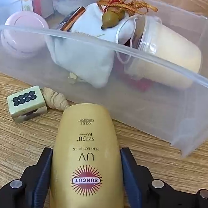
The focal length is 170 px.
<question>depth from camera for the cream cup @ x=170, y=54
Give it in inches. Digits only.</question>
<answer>5.2</answer>
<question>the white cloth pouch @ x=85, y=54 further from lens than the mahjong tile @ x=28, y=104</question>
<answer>No.</answer>
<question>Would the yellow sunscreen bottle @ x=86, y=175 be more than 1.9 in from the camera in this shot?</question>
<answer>Yes.</answer>
